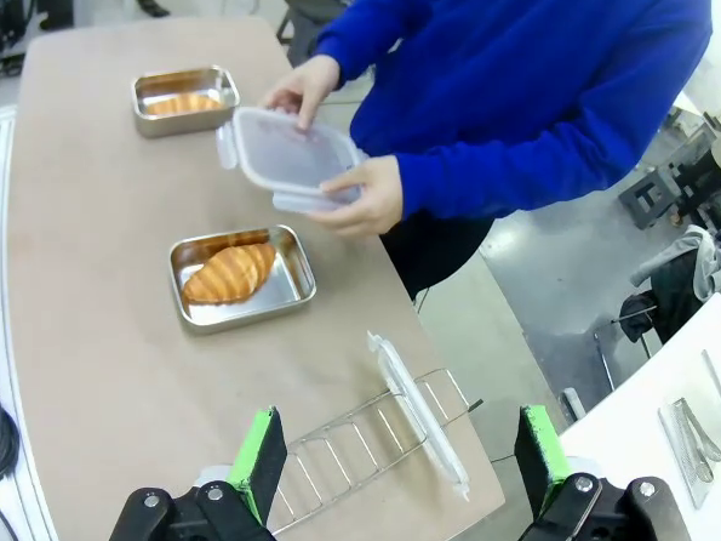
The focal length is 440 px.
Operator: Any idea how far the spot at column 501, row 138 is from the spot at column 504, row 251 (m)?
Robot: 1.68
Operator: Any idea how far the spot at column 156, row 117 is from the spot at column 561, row 337 (m)?
Robot: 2.00
Operator: Any idea how far the spot at column 587, row 311 is from the spot at column 697, row 250 (m)?
Robot: 0.77
Operator: Is the spot at column 501, row 138 or is the spot at column 561, row 337 the farther one from the camera?
Robot: spot at column 561, row 337
